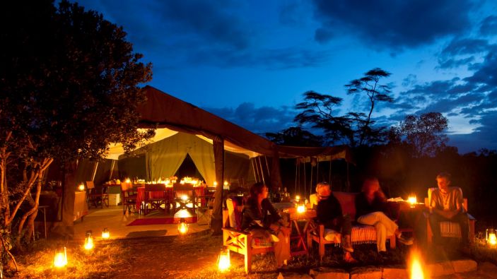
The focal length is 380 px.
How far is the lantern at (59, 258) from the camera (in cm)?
460.2
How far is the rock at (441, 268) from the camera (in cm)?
430.1
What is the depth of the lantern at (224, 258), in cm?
454.3
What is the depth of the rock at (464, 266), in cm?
444.1
